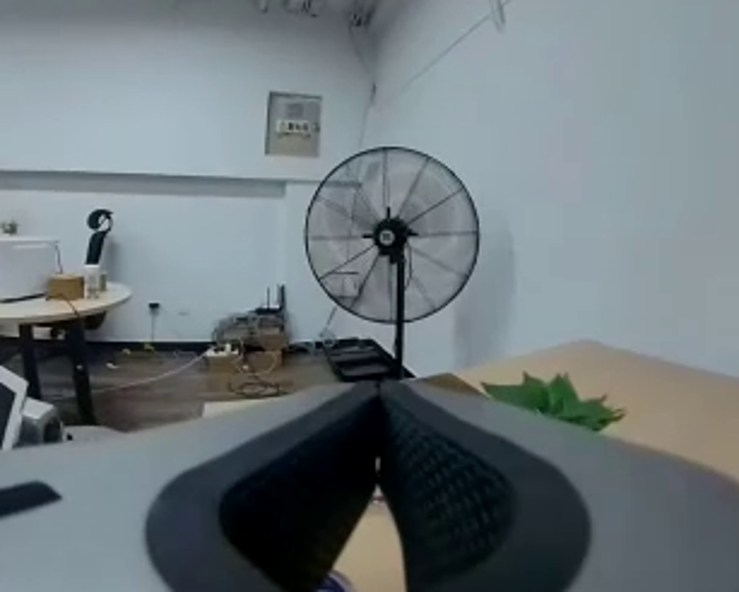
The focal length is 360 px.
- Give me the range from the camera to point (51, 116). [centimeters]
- It's roughly 208.3cm from the lens.
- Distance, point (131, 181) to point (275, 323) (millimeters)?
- About 1602mm apart.
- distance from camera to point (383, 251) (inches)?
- I'd say 62.2in.
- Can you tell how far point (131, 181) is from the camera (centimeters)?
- Depth: 246.1cm.
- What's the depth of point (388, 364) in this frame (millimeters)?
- The camera is 2762mm from point (388, 364).
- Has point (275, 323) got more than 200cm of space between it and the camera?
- Yes.
